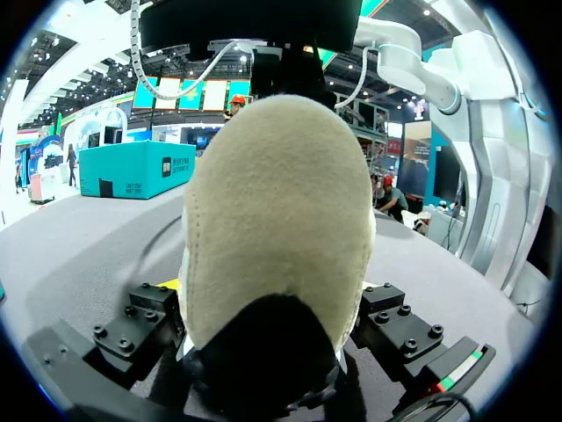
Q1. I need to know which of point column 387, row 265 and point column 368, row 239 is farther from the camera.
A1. Point column 387, row 265.

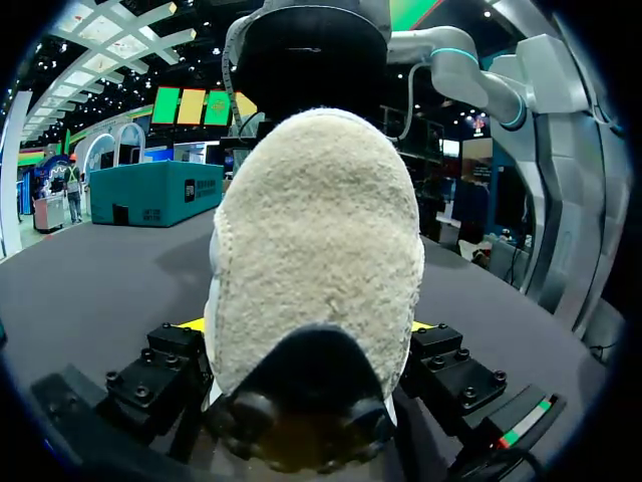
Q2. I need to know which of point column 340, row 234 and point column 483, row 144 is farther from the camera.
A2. Point column 483, row 144.

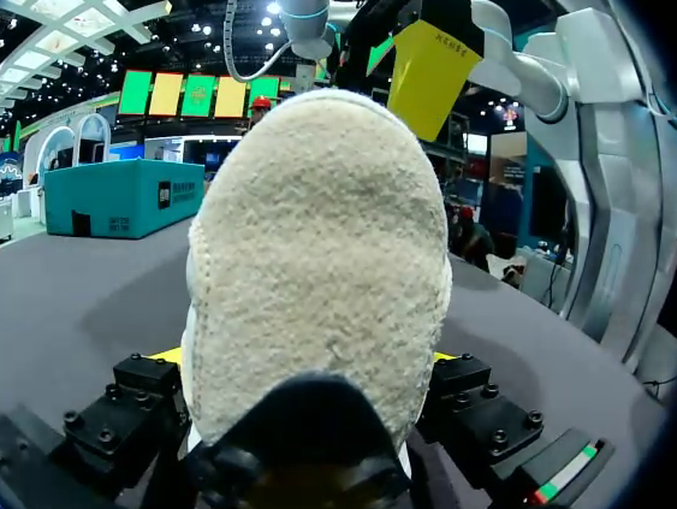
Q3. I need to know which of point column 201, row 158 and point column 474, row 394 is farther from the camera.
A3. Point column 201, row 158.

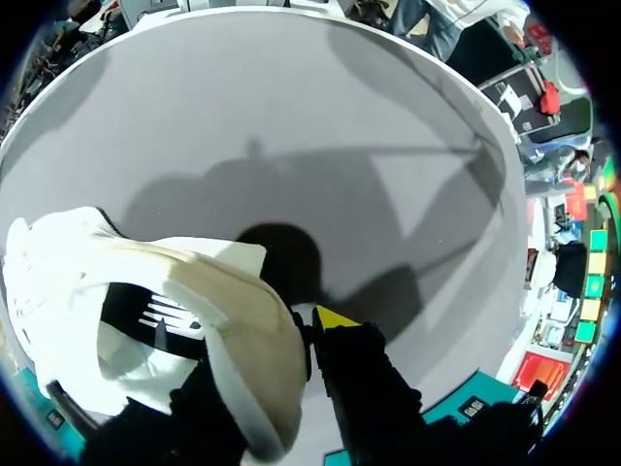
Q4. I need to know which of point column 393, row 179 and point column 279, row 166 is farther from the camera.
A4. Point column 393, row 179.

